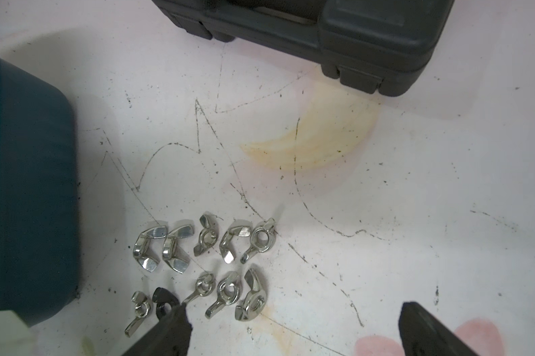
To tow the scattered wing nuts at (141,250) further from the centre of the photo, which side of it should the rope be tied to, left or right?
left
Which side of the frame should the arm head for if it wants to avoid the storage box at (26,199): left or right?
right
